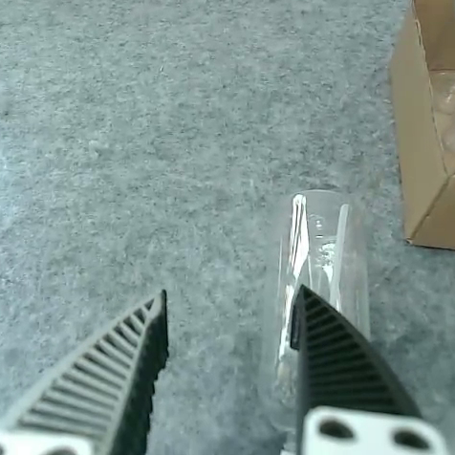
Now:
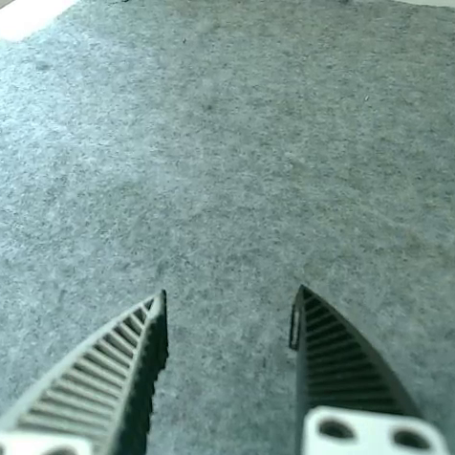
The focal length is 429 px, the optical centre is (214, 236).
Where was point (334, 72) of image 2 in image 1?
[127, 48]
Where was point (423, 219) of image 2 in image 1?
[228, 172]
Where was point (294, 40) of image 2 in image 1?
[84, 24]
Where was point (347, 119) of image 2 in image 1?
[147, 93]
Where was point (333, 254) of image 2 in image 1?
[150, 230]
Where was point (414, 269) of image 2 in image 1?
[225, 220]
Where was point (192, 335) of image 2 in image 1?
[24, 353]
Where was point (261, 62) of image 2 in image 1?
[52, 54]
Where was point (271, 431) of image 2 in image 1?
hidden
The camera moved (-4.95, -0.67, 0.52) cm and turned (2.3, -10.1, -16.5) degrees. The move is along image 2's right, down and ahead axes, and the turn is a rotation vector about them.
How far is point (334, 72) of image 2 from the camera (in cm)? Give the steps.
Match in image 1: (127, 48)
Lens distortion: small
Corrected for the turn = (127, 48) rotated by (-2.3, 10.1, 16.5) degrees = (256, 64)
Disparity in x = 256 - 334 = -78 px
Pixels from centre = 256 - 214 = 42 px
Depth = (focal length · move right - pixels from centre · move ahead) / disparity = (429 · (-4.95) - 42 · 0.52) / (-78) = (-2123.55 - 21.84) / (-78) = -2145.39 / (-78) = 27.5 cm
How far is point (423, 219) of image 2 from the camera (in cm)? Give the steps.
Match in image 1: (228, 172)
Lens distortion: small
Corrected for the turn = (228, 172) rotated by (-2.3, 10.1, 16.5) degrees = (319, 206)
Disparity in x = 319 - 423 = -104 px
Pixels from centre = 319 - 214 = 105 px
Depth = (focal length · move right - pixels from centre · move ahead) / disparity = (429 · (-4.95) - 105 · 0.52) / (-104) = (-2123.55 - 54.6) / (-104) = -2178.15 / (-104) = 20.9 cm
